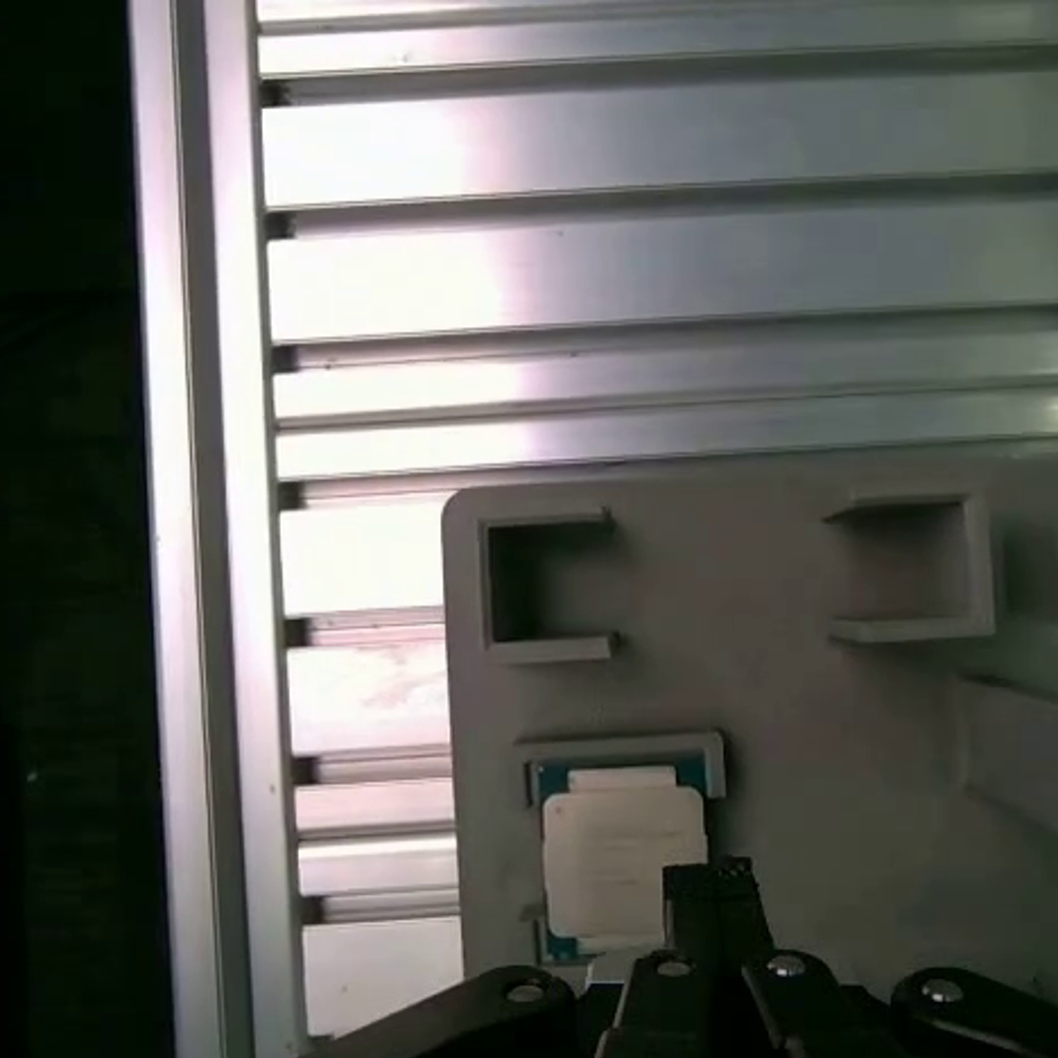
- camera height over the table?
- ~25.8 centimeters
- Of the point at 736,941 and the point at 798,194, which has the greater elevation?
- the point at 736,941
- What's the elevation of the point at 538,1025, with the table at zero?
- ~15.1 centimeters
